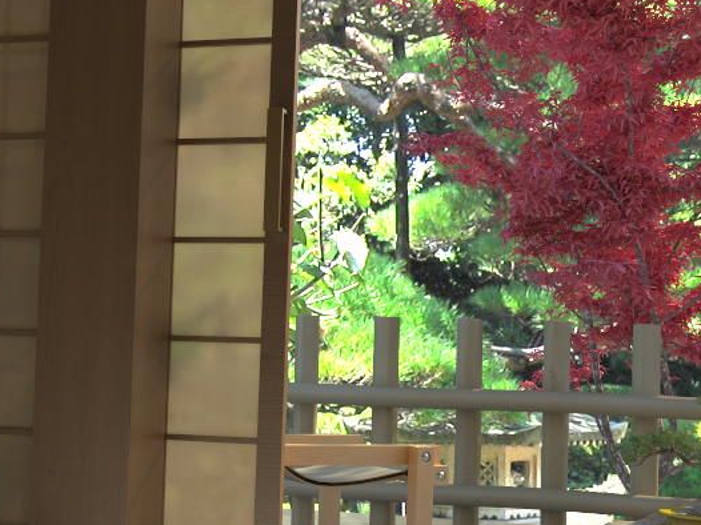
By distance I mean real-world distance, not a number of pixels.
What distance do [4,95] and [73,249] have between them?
0.50 meters

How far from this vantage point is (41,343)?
2884 mm

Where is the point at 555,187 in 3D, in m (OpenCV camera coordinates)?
(1.00, -0.37, 5.80)

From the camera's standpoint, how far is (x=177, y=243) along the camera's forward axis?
303 centimetres

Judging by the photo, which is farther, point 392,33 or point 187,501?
point 392,33

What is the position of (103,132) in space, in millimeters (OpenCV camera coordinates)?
(-593, -310, 2891)

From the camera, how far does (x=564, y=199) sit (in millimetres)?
5727

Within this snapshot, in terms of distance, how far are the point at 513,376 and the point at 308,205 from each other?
79.1 inches

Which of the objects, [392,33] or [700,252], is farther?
[392,33]

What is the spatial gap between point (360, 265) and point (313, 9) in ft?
6.47

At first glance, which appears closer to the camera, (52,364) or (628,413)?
(52,364)

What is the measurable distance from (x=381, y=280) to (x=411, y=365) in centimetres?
68

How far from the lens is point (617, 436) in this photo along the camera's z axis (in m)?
8.64

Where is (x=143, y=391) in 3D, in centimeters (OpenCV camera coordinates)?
(-50, 31, 286)

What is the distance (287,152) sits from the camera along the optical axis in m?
2.95

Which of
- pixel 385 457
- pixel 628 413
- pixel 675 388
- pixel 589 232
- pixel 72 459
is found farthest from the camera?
pixel 675 388

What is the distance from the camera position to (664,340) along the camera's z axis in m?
5.79

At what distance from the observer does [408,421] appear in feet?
29.0

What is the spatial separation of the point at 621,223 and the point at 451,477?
12.6ft

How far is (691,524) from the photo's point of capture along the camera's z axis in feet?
14.2

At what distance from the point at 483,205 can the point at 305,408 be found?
3.75 m

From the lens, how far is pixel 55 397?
2.86m

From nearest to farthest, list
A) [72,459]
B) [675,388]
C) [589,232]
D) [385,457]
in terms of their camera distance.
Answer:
[72,459], [385,457], [589,232], [675,388]
